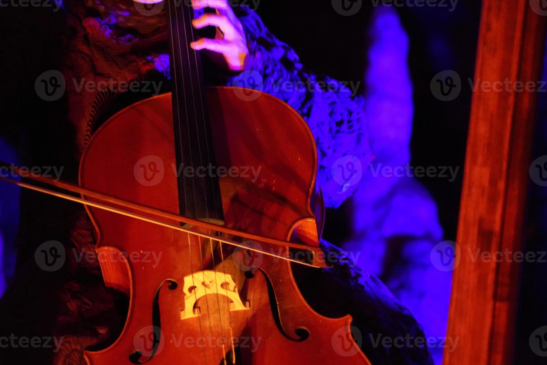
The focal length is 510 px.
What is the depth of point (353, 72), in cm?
100.5
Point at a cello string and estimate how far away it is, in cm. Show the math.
Position in the image: (207, 149)
Edge pixels: (191, 10), (223, 360)
Size in the image = √((223 - 191)² + (360 - 10)²) = 351 px
Physical size ≈ 50.0 cm
Distance from the camera = focal length × physical size / size in the image = 510 × 50.0 / 351 = 72.6 cm
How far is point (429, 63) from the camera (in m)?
0.976
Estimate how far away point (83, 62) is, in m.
0.845
